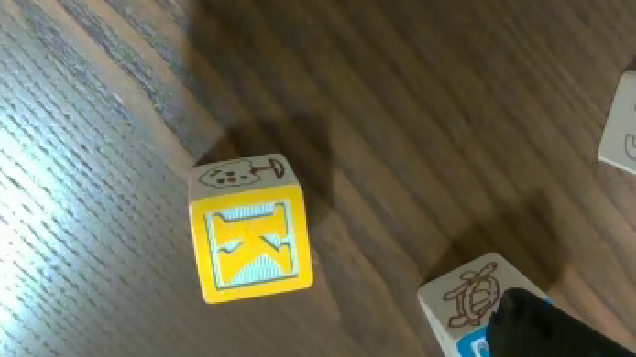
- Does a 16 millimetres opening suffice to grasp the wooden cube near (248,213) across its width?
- no
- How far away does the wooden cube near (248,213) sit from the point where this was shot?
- 15.4 centimetres
